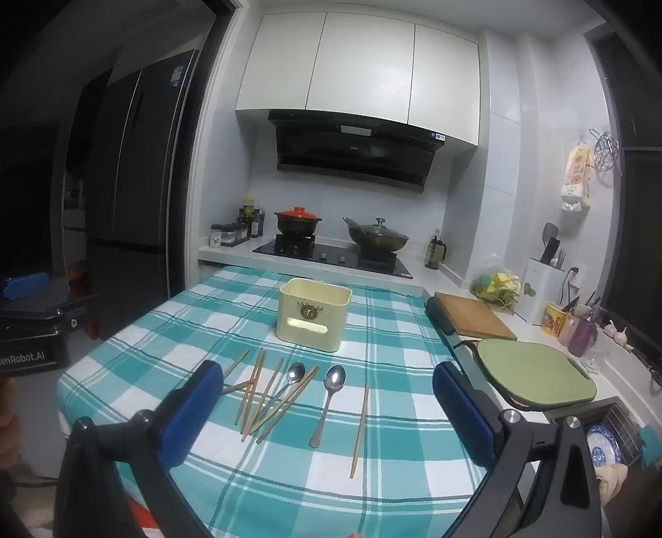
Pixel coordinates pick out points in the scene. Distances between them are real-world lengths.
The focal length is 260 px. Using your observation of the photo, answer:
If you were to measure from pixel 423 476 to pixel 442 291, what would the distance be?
84.4cm

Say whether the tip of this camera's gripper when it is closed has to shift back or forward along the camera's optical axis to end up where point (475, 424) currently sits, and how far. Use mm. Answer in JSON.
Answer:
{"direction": "back", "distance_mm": 59}

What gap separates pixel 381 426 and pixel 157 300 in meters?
1.22

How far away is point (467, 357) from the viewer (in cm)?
53.4

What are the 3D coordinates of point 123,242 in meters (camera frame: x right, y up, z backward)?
(-1.113, 0.242, -1.052)

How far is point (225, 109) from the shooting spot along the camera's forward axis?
3.091 feet

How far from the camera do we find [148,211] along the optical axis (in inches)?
38.55

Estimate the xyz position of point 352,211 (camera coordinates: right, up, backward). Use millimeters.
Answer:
(158, 457, -1507)

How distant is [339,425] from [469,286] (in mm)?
982

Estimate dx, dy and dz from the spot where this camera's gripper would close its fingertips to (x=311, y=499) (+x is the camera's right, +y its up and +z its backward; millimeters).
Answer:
(-21, -232, -108)

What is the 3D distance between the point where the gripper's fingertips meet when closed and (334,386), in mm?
365

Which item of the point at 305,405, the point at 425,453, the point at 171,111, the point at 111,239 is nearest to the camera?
the point at 425,453

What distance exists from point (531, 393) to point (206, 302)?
87.2cm

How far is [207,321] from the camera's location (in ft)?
2.02

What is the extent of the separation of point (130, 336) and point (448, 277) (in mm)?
1373

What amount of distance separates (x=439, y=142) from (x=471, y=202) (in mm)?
330

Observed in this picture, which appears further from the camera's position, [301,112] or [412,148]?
[412,148]

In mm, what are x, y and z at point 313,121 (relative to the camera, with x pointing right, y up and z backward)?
(-67, 794, -1039)

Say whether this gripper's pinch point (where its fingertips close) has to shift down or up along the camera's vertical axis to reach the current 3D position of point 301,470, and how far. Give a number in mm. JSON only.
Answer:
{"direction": "down", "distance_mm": 216}

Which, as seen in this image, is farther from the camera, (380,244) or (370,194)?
(370,194)

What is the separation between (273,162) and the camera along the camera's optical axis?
145.4 cm

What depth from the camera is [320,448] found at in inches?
12.83

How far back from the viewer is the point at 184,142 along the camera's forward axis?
843 mm

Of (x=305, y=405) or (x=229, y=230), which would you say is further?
(x=229, y=230)

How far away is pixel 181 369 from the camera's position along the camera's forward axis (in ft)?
1.40

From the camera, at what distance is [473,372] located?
1.612 feet

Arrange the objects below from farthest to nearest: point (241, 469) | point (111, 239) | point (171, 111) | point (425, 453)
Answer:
point (111, 239)
point (171, 111)
point (425, 453)
point (241, 469)
